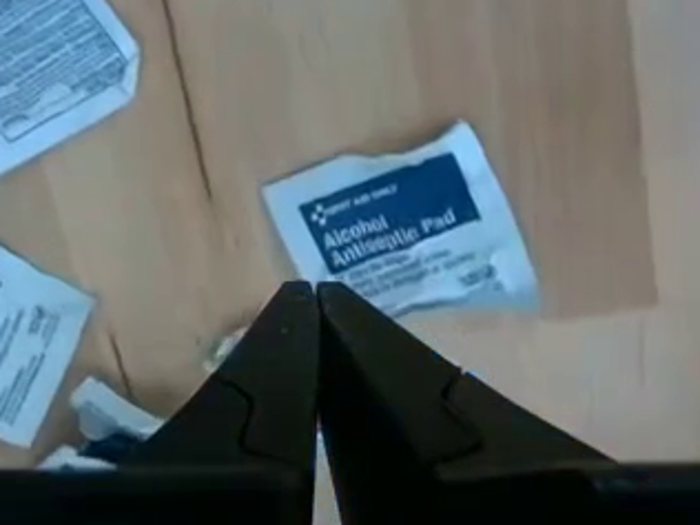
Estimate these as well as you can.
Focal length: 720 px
In reality, the blue-printed antiseptic packet @ (404, 222) is 5.0 cm wide.
